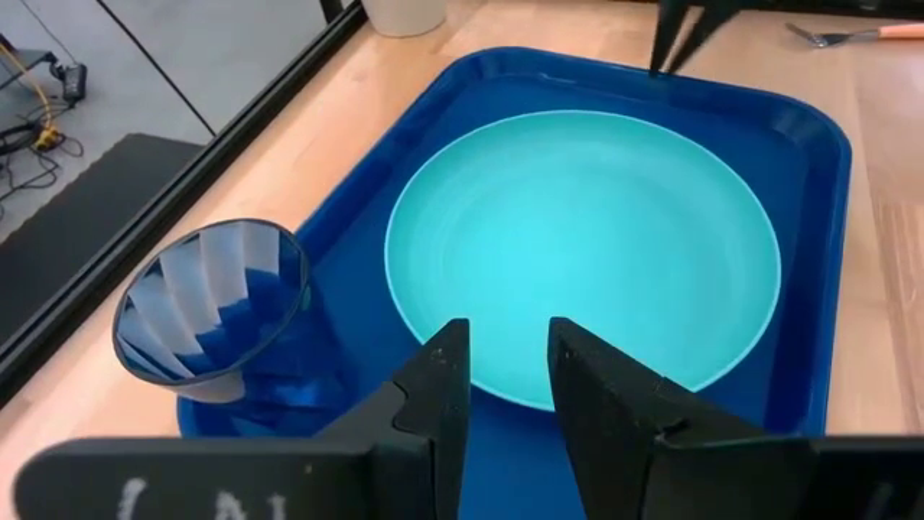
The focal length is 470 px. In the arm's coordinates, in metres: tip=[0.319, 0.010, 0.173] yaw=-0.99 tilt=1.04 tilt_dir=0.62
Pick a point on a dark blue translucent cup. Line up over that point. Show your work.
Dark blue translucent cup: pixel (223, 331)
Spot straight below the gripper: (507, 512)
Error right in the image ≈ -0.143 m
Error up in the image ≈ 0.071 m
Image right, in the arm's axes = (cos(yaw), sin(yaw)) = (cos(-0.99), sin(-0.99)) = (0.549, -0.836)
Image up, in the arm's axes = (-sin(yaw), cos(yaw)) = (0.836, 0.549)
Move = error right × image right + error up × image up = -0.143 × (0.549, -0.836) + 0.071 × (0.836, 0.549) = (-0.019, 0.159) m
Goal = tip + move = (0.319, 0.010) + (-0.019, 0.159) = (0.300, 0.169) m
Distance to move = √((-0.019)² + 0.159²) = 0.160 m
Already lined up (within 0.02 m)? 0.160 ≥ 0.02, so no
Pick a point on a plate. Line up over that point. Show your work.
Plate: pixel (575, 217)
Spot straight below the gripper: (507, 512)
Error right in the image ≈ 0.062 m
Error up in the image ≈ 0.196 m
Image right, in the arm's axes = (cos(yaw), sin(yaw)) = (cos(-0.99), sin(-0.99)) = (0.549, -0.836)
Image up, in the arm's axes = (-sin(yaw), cos(yaw)) = (0.836, 0.549)
Move = error right × image right + error up × image up = 0.062 × (0.549, -0.836) + 0.196 × (0.836, 0.549) = (0.198, 0.056) m
Goal = tip + move = (0.319, 0.010) + (0.198, 0.056) = (0.517, 0.066) m
Distance to move = √(0.198² + 0.056²) = 0.206 m
Already lined up (within 0.02 m)? 0.206 ≥ 0.02, so no
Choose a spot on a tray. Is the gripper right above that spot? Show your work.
Tray: pixel (771, 136)
Spot straight below the gripper: (507, 512)
Error right in the image ≈ 0.234 m
Error up in the image ≈ 0.271 m
Image right, in the arm's axes = (cos(yaw), sin(yaw)) = (cos(-0.99), sin(-0.99)) = (0.549, -0.836)
Image up, in the arm's axes = (-sin(yaw), cos(yaw)) = (0.836, 0.549)
Move = error right × image right + error up × image up = 0.234 × (0.549, -0.836) + 0.271 × (0.836, 0.549) = (0.355, -0.047) m
Goal = tip + move = (0.319, 0.010) + (0.355, -0.047) = (0.674, -0.037) m
Distance to move = √(0.355² + (-0.047)²) = 0.358 m
Lined up (within 0.02 m)? 0.358 ≥ 0.02, so no
